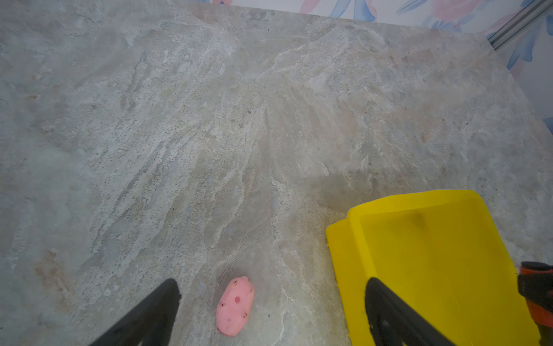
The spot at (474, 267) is 3.8 centimeters above the table.
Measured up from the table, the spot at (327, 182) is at 0.0 centimeters.
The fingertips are 13.0 centimeters off the table.
